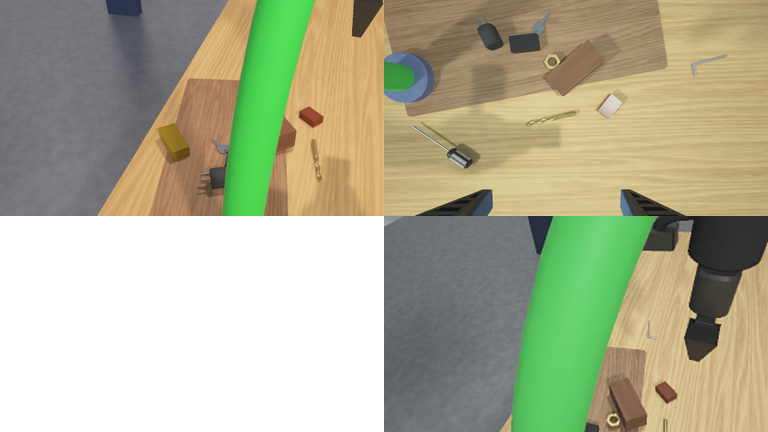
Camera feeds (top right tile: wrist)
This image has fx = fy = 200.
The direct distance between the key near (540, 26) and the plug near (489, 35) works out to 3.5 inches.
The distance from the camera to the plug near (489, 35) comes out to 13.1 inches.
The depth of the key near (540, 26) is 14.3 inches.
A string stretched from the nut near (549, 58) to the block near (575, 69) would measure 2.3 inches.
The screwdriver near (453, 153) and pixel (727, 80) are 20.9 inches apart.
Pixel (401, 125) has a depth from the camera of 15.0 inches.
